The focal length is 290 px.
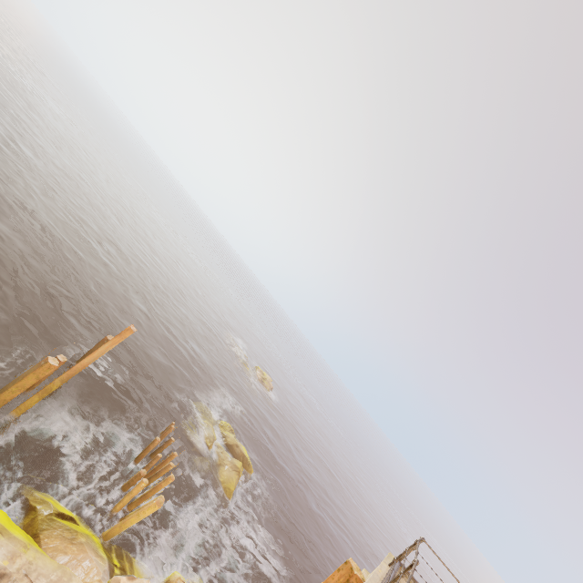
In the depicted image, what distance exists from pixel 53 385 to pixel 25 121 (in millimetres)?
46615

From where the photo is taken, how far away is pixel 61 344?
53.7 ft

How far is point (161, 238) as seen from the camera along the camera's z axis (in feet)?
205

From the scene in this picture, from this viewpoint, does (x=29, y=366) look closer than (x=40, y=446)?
No

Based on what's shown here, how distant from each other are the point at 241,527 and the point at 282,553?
15.0 feet

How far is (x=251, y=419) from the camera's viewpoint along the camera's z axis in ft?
110

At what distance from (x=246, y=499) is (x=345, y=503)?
28.2 meters

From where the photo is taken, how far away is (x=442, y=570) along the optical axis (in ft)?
239

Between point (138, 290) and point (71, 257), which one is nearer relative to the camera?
point (71, 257)

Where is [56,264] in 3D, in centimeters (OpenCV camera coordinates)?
(-1733, -198, 2145)

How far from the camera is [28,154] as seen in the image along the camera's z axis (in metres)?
31.7

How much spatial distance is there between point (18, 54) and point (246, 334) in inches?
3410

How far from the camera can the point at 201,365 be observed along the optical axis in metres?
31.9

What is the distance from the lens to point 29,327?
15.3 metres

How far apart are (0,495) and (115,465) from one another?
5.11 m

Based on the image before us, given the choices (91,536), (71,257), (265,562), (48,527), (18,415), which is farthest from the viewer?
(71,257)

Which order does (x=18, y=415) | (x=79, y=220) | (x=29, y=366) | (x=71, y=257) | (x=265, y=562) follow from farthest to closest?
(x=79, y=220) > (x=71, y=257) > (x=265, y=562) > (x=29, y=366) > (x=18, y=415)

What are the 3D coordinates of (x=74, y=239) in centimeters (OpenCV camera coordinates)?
(-2002, -483, 2686)

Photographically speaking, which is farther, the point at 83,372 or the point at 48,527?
the point at 83,372

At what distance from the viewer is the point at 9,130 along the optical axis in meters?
31.7

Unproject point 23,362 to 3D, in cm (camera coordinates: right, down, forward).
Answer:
(-1250, 329, 1358)

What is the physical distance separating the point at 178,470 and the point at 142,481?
6.97m

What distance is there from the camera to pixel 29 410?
12.3 meters
